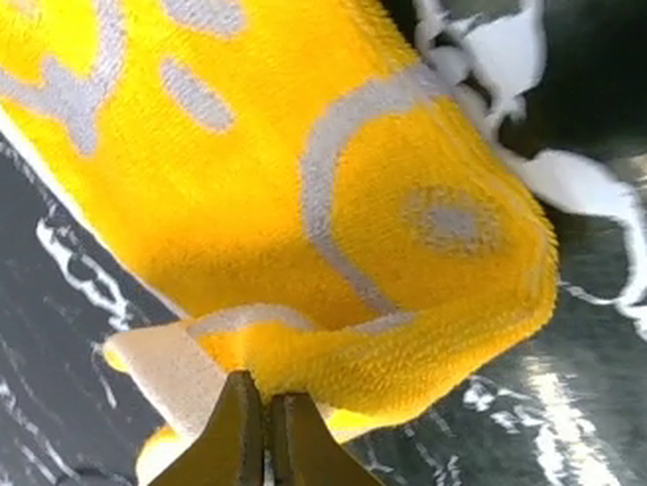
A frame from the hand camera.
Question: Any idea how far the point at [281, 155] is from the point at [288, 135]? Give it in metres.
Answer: 0.006 m

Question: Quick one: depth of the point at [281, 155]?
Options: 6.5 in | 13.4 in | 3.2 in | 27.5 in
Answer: 6.5 in

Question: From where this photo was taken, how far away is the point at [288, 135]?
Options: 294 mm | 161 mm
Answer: 161 mm

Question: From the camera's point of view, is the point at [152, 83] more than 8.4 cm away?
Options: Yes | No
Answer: Yes

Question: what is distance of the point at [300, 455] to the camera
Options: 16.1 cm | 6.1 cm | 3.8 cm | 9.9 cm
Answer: 9.9 cm

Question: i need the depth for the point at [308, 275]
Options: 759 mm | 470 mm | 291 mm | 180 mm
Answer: 180 mm

